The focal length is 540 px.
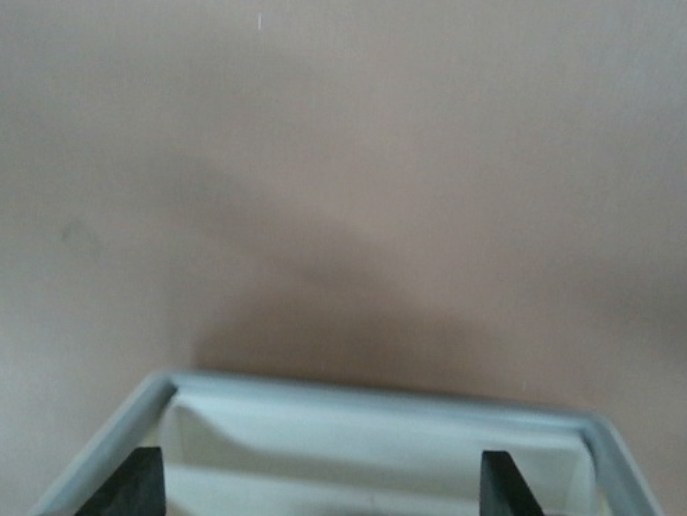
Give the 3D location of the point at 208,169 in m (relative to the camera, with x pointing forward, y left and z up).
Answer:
(0.311, 0.076, 0.050)

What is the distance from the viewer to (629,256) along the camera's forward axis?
0.941ft

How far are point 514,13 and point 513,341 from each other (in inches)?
6.92

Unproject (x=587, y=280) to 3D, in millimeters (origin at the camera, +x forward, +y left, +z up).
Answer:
(295, -135, -12)

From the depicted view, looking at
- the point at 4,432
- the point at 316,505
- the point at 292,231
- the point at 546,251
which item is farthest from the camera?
the point at 4,432

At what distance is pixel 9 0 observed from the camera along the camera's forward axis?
299 mm

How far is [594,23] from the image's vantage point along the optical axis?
0.835 ft

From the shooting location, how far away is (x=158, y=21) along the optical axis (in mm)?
289

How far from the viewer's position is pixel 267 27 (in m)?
0.281

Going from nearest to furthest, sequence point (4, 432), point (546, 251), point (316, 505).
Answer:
point (316, 505), point (546, 251), point (4, 432)

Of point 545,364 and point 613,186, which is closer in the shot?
point 613,186

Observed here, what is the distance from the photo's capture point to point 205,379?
0.342m

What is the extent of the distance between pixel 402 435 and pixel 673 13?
0.258m

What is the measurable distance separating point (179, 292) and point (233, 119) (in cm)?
11.4

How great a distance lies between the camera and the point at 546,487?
307mm

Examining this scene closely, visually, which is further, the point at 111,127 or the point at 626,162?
the point at 111,127

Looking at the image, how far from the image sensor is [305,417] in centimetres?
32.8

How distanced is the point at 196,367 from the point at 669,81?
0.315 metres

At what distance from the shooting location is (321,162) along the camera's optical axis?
29.9cm

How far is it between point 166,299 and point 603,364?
0.268 metres

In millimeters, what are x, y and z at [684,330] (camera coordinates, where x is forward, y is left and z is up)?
(294, -190, -41)

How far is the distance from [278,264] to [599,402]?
20.9 centimetres

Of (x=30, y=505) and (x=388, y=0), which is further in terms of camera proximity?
(x=30, y=505)
